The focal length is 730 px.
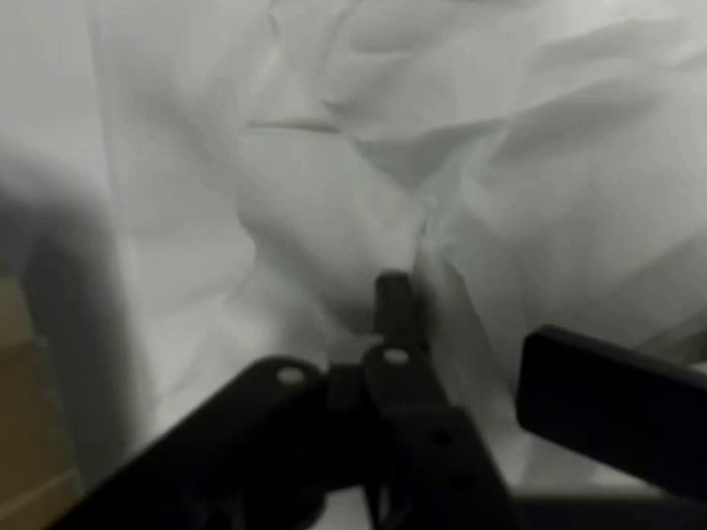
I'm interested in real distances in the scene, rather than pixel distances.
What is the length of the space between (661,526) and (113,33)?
0.17 meters

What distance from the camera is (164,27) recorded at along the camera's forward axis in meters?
0.18

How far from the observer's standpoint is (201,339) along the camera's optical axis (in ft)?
0.61

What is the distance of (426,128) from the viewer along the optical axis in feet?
0.60

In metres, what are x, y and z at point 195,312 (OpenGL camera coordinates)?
(-0.041, -0.012, -0.187)

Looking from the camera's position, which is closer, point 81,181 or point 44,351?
point 44,351

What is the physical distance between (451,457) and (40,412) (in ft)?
0.28

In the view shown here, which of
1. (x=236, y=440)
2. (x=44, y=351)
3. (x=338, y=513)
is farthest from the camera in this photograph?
(x=338, y=513)

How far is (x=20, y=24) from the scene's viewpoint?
185 millimetres

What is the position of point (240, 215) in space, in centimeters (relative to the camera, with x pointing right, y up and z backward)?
(-2.9, 1.3, -18.6)

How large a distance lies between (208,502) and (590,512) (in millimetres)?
49

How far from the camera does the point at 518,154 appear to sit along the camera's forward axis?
18.6 centimetres

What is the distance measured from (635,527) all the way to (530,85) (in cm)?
12.2

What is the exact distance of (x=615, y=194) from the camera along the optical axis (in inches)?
7.43

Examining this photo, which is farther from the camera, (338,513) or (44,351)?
(338,513)

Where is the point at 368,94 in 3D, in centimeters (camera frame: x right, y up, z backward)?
(0.4, 4.4, -18.5)

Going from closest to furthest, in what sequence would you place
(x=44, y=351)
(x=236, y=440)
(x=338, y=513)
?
1. (x=236, y=440)
2. (x=44, y=351)
3. (x=338, y=513)

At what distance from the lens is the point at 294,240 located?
0.18m

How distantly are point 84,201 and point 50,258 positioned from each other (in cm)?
1.7

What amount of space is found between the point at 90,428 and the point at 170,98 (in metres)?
0.09

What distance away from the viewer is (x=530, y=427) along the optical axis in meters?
0.15

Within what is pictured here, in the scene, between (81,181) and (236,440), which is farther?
(81,181)

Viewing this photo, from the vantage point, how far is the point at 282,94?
18.6 centimetres
